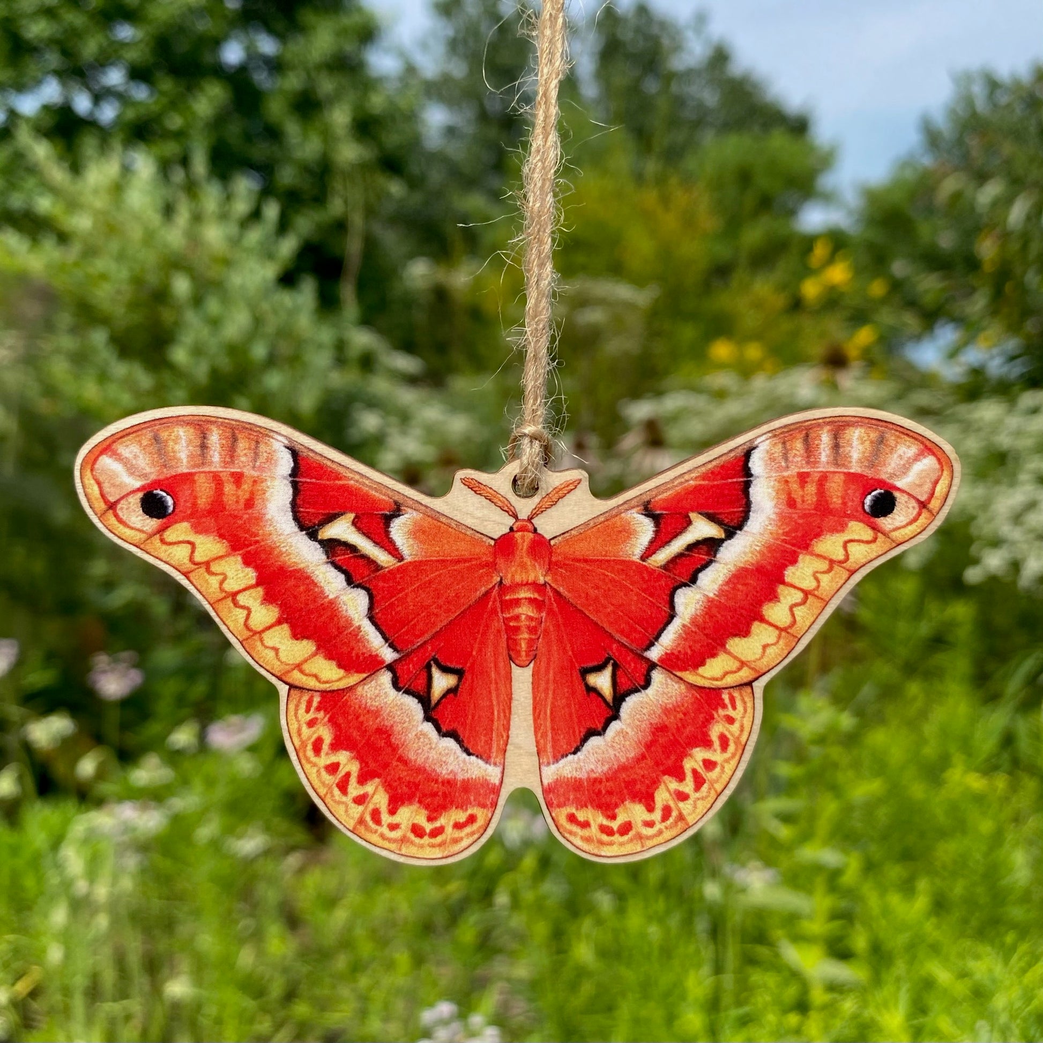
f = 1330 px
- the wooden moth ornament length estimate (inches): 3.5
